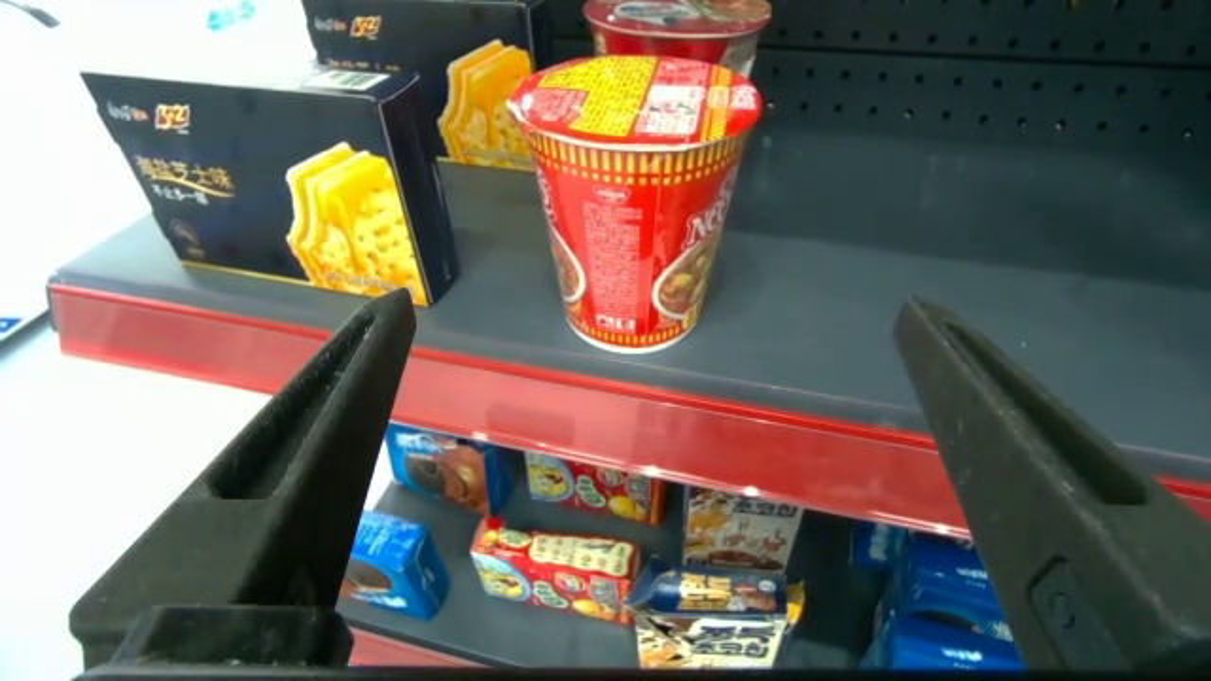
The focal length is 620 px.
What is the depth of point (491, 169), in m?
0.411
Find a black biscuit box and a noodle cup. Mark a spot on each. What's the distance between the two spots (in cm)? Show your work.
Black biscuit box: pixel (284, 163), depth ≈ 27.3 cm
Noodle cup: pixel (636, 122), depth ≈ 21.9 cm
Gap across the image ≈ 15.4 cm
Depth gap = 27.3 - 21.9 = 5.4 cm
Straight-line distance = √(gap across the image² + depth gap²) = √(15.4² + 5.4²) = 16.3 cm
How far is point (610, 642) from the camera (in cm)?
55.6
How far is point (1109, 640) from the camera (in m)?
0.071
